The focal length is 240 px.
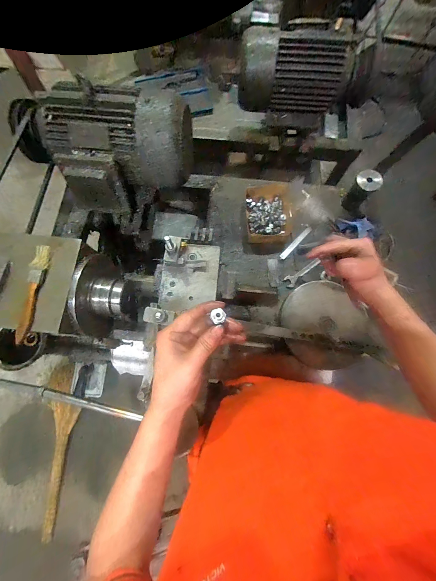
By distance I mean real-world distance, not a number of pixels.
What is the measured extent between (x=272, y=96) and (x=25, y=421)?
5.732 ft

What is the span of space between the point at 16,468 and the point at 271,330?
1583 millimetres

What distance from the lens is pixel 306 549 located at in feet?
0.52

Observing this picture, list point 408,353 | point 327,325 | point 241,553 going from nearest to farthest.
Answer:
point 241,553 < point 408,353 < point 327,325

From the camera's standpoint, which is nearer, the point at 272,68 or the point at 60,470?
the point at 272,68

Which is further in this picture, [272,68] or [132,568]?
[272,68]

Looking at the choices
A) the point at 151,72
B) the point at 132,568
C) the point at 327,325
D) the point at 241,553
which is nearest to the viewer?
the point at 241,553

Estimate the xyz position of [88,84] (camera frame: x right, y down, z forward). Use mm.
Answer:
(-245, -388, 450)

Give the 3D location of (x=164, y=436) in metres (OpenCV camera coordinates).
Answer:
(-0.059, 0.159, 0.259)

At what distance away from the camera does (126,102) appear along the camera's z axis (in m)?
0.47

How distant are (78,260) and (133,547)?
0.37 metres

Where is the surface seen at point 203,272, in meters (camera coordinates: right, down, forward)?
(-0.029, -0.036, 0.482)

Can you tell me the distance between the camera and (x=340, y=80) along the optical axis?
1.960ft

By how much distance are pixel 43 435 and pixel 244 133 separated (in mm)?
1665

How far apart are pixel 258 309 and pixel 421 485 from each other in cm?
40.6

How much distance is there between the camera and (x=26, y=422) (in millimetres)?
1227

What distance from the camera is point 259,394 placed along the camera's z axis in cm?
39.3

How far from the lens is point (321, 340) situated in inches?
19.53

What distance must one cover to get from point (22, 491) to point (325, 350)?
166.5 centimetres

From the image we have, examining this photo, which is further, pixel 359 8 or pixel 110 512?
pixel 359 8

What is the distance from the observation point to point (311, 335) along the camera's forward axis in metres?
0.50

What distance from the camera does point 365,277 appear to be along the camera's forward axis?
32.5 centimetres

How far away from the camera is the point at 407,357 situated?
34.5cm
